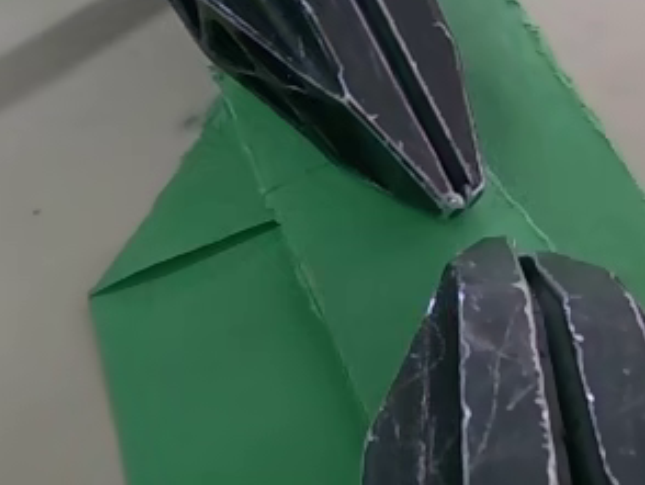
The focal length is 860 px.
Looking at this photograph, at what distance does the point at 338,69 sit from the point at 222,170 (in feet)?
0.115

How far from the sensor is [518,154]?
121 millimetres

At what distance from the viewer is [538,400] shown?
0.217ft

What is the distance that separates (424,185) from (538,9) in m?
0.043

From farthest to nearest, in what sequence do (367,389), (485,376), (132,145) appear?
(132,145) > (367,389) > (485,376)

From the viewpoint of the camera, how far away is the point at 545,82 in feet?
0.417

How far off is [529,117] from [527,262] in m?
0.047

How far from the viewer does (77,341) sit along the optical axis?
0.128m

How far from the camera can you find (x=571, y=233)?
113mm

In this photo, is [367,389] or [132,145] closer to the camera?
[367,389]

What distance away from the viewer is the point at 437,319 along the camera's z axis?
2.98 inches

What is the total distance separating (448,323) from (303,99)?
48mm

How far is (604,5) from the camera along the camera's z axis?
13.3 cm

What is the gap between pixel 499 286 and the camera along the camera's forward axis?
3.07 inches

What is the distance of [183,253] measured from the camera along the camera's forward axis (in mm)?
130

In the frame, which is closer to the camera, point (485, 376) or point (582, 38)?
point (485, 376)

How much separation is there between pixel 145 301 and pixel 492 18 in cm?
7.0

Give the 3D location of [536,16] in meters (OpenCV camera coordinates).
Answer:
(0.035, -0.037, 0.135)

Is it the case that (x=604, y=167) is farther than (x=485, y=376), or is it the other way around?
(x=604, y=167)

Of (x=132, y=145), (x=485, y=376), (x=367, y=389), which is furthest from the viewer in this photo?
(x=132, y=145)

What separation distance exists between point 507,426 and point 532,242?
5.4 centimetres

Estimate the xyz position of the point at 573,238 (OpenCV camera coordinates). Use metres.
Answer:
(0.034, 0.000, 0.113)

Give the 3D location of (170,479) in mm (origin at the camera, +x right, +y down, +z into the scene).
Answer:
(-18, 29, 113)
